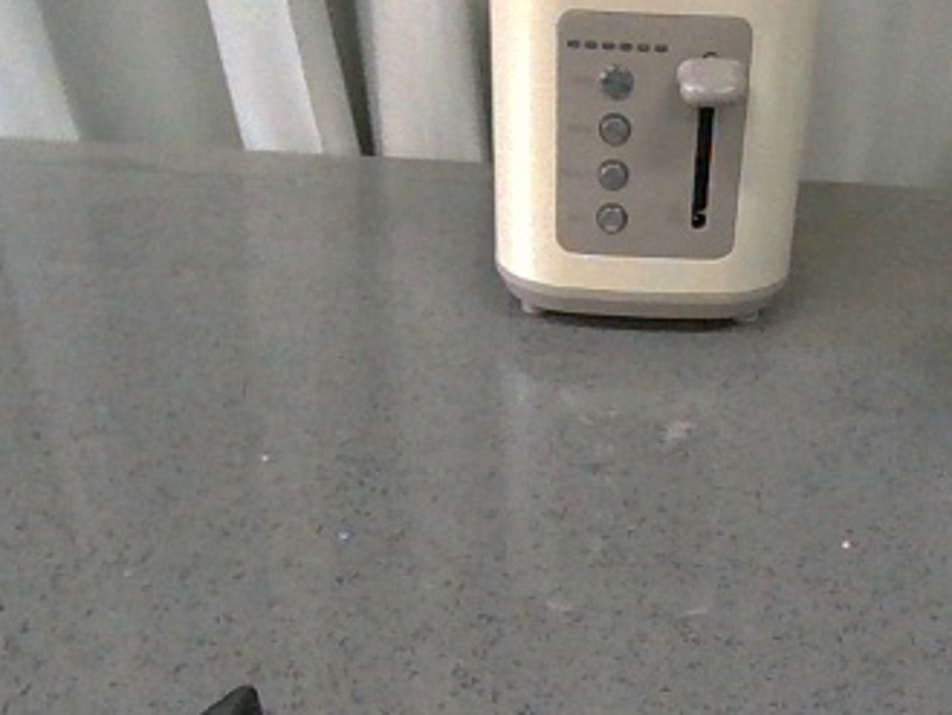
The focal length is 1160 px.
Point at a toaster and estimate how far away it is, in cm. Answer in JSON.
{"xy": [655, 7], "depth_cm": 49.0}
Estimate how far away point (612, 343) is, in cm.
57.6
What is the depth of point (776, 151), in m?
0.532
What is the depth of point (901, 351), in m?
0.576
